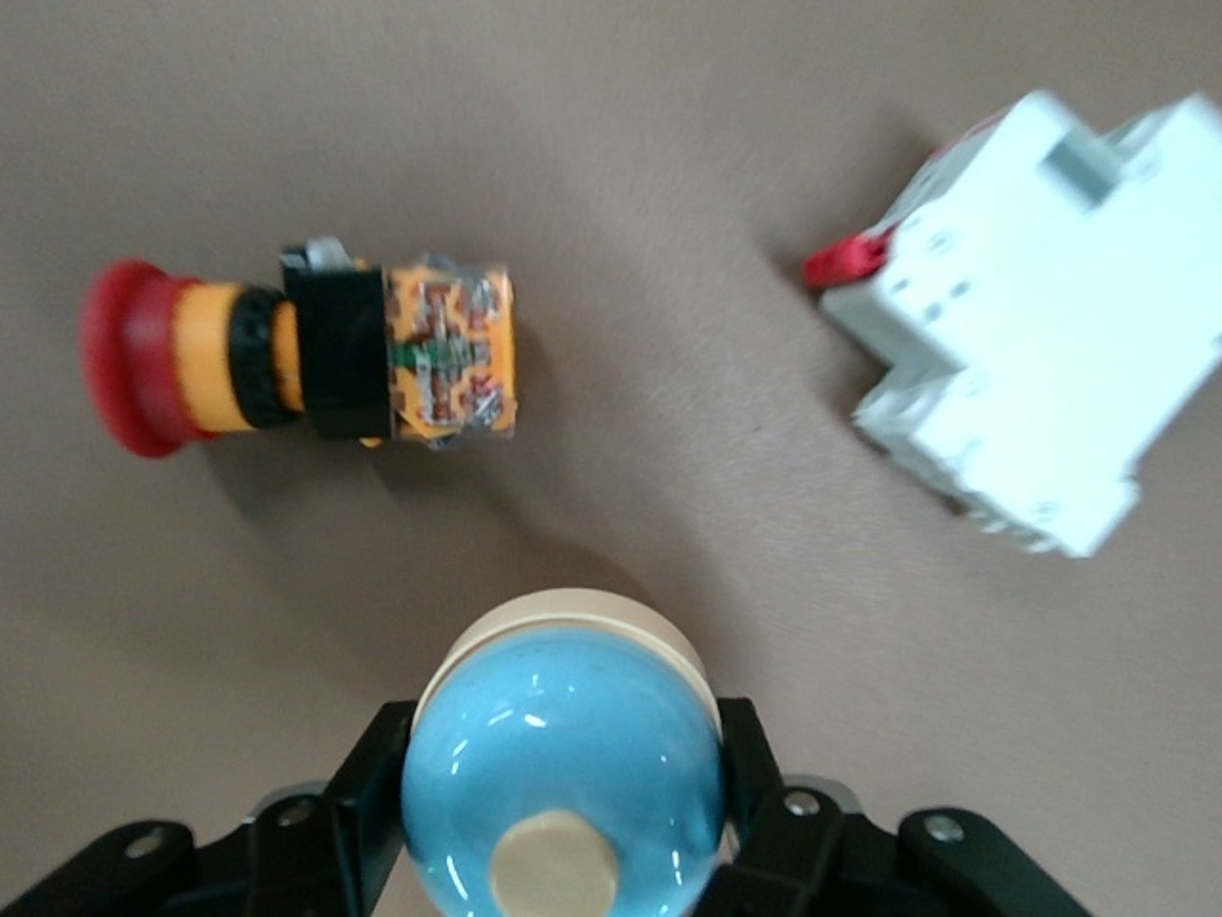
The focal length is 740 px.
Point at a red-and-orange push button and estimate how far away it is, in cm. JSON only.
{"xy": [306, 360], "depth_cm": 13.6}
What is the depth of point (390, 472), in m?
0.170
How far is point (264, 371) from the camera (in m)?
0.136
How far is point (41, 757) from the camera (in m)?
0.177
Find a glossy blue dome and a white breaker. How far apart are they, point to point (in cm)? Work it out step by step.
Glossy blue dome: pixel (554, 736), depth: about 11.7 cm
White breaker: pixel (1043, 327), depth: about 13.5 cm
Difference in the image plane: about 11.1 cm
Depth difference = 13.5 - 11.7 = 1.8 cm
Straight-line distance = sqrt(difference in the image plane^2 + depth difference^2) = sqrt(11.1^2 + 1.8^2) = 11.2 cm
